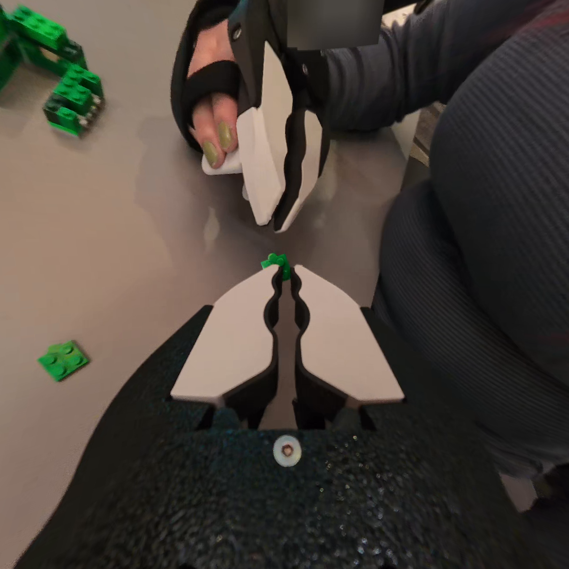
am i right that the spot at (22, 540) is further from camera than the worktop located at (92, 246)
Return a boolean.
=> false
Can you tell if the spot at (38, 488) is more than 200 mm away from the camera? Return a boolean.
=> false
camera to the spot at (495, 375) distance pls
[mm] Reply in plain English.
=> The spot at (495, 375) appears at a camera distance of 190 mm.
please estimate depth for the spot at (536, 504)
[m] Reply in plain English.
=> The spot at (536, 504) lies at roughly 0.191 m from the camera.
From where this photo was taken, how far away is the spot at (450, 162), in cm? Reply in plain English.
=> From the viewpoint of this photo, the spot at (450, 162) is 19.8 cm away.
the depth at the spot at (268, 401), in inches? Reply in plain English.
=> In this image, the depth of the spot at (268, 401) is roughly 3.0 in.
